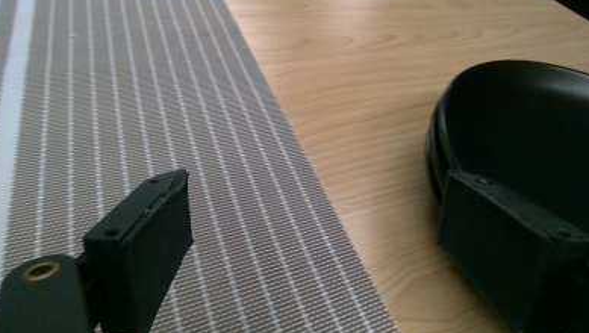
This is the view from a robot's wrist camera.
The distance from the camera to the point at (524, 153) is 0.22 m.
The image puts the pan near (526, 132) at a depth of 0.22 m.
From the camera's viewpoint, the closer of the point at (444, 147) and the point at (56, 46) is the point at (444, 147).
